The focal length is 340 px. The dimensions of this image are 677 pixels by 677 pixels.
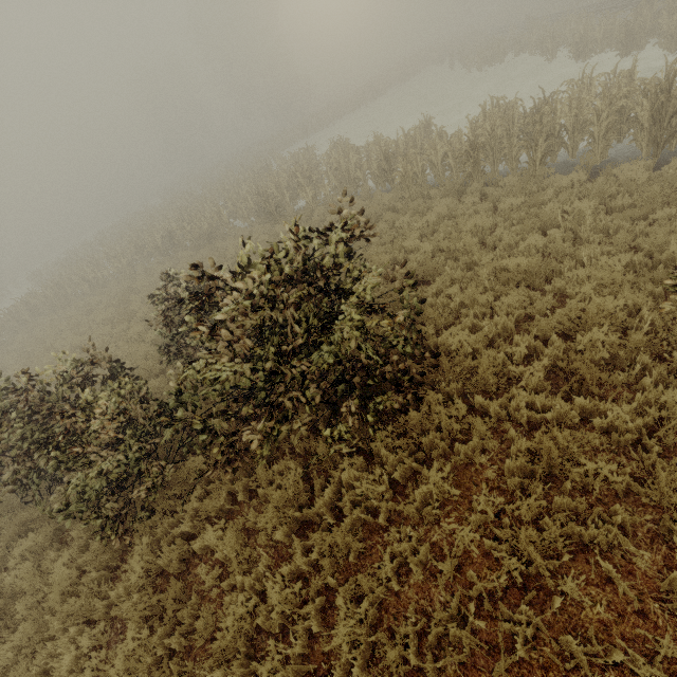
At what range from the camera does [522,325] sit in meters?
6.46

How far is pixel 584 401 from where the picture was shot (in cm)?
467

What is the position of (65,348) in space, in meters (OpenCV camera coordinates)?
(-12.04, 0.44, 14.91)

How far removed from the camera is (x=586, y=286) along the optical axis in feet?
19.3

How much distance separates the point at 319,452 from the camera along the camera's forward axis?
18.2ft

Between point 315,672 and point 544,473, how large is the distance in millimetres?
3682

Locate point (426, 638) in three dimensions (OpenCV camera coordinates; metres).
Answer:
(0.98, 3.33, 3.75)

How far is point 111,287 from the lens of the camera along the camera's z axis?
69.5ft

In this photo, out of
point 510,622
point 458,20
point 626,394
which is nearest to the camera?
point 510,622

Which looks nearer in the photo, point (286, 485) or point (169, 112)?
point (286, 485)

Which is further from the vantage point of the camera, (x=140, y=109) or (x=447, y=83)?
(x=140, y=109)

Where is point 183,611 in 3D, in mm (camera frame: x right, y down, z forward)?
(-2180, 3847, 4762)

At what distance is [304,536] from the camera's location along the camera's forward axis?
513cm

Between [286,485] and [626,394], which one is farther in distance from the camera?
[286,485]

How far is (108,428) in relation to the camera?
5.23 m

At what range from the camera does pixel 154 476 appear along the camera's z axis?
5742 millimetres

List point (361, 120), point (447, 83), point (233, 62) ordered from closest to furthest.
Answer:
point (447, 83), point (361, 120), point (233, 62)

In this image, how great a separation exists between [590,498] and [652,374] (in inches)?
81.5

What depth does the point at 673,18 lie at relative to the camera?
13242mm

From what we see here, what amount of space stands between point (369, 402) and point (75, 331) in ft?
58.3

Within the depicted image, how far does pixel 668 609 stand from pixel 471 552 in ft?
5.83

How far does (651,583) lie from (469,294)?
4931mm
